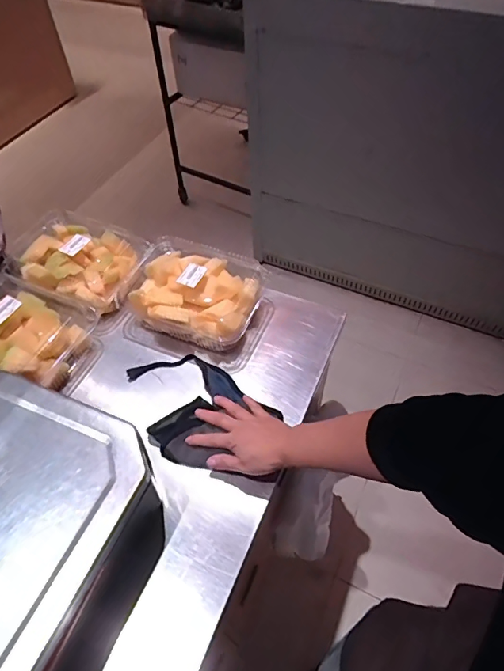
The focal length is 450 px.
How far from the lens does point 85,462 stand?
523 millimetres

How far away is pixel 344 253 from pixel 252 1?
916 mm

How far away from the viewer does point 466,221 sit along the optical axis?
1558 millimetres

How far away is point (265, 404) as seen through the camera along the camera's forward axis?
701mm

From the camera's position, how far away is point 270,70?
142.9cm

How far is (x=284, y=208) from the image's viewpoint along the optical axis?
1.772m

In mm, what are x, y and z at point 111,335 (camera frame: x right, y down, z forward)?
(-252, -1, 811)

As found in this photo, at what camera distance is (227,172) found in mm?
2162

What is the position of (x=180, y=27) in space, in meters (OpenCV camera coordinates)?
(-0.256, -1.101, 1.618)

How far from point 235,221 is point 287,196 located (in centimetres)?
64.2

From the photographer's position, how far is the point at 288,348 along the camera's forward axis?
772mm

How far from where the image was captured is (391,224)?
1709mm

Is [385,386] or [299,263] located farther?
[299,263]

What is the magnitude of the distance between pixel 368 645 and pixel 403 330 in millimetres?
1388

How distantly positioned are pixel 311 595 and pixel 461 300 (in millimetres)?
1184

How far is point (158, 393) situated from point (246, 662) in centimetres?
78.0

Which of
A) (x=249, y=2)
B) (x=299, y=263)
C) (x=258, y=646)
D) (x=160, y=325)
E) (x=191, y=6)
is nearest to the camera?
(x=160, y=325)

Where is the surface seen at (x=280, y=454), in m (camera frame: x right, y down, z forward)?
(0.036, 0.151, 0.572)

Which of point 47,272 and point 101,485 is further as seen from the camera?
point 47,272

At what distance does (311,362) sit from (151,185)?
1794 mm

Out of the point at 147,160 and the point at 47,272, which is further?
the point at 147,160

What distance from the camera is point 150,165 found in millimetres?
2179

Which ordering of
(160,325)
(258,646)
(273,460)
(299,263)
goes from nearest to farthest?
(273,460)
(160,325)
(258,646)
(299,263)
